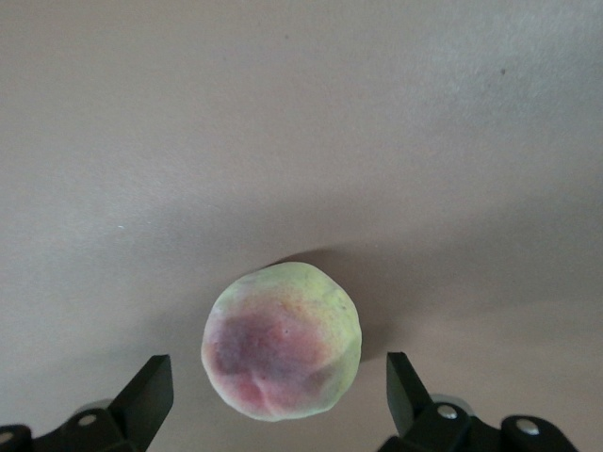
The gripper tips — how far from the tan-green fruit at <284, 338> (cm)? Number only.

2.0

